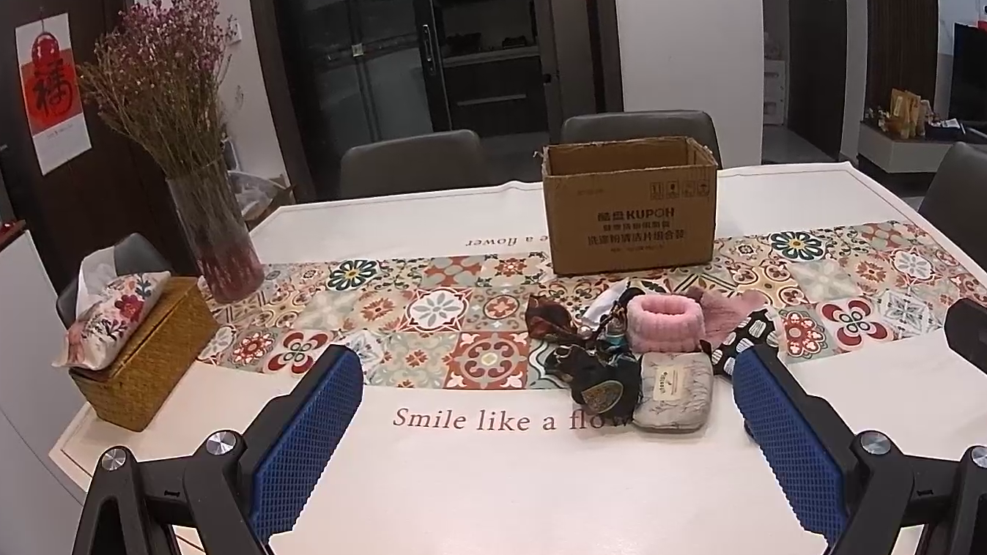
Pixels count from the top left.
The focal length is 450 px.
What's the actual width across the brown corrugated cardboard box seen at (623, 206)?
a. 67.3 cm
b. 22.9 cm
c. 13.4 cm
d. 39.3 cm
b
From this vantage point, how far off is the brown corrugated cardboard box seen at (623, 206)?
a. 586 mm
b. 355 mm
a
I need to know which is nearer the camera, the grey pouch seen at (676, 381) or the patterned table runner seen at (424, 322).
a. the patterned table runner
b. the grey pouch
b
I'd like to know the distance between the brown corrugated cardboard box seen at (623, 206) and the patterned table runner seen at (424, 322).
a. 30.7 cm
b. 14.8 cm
a
